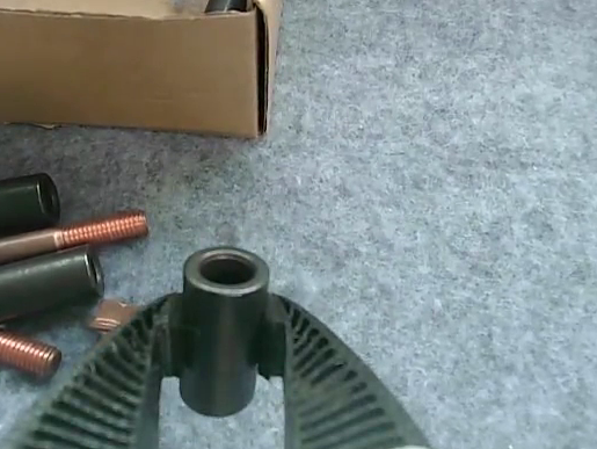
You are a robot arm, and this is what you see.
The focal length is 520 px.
I'm trying to figure out if the spot at (439, 419) or the spot at (270, 164) is closer to the camera. Which? Answer in a sentence.
Between the spot at (270, 164) and the spot at (439, 419), the nearer to the camera turns out to be the spot at (439, 419).

Depth check: is the spot at (224, 27) in front of the spot at (537, 179) from the camera's point of view?
Yes

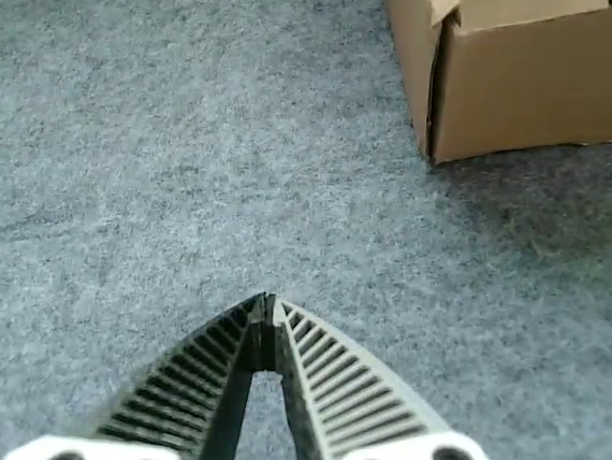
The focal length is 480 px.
I'm trying to figure out if the spot at (605, 245) or the spot at (285, 314) is closer to the camera. Which? Answer in a sentence.
Between the spot at (285, 314) and the spot at (605, 245), the nearer to the camera turns out to be the spot at (285, 314).

Depth check: is the spot at (475, 266) in front of the spot at (556, 57) from the camera's point of view?
No

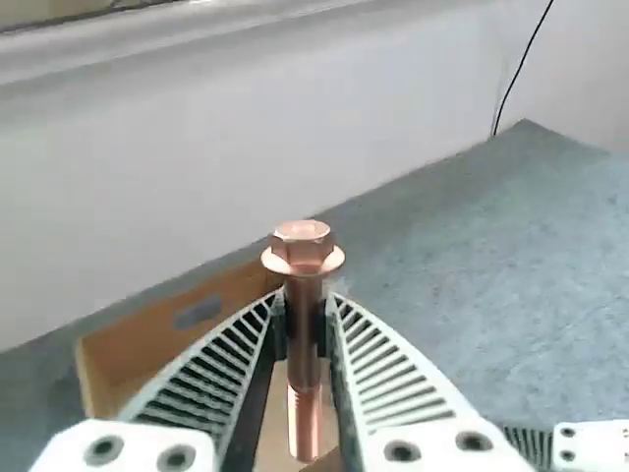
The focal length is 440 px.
I'm trying to figure out if the spot at (468, 206) or the spot at (408, 417) is closer to the camera. Which? Answer in a sentence.
Between the spot at (408, 417) and the spot at (468, 206), the nearer to the camera turns out to be the spot at (408, 417).

Depth check: is the spot at (159, 430) in front of the spot at (331, 204) from the camera's point of view?
Yes

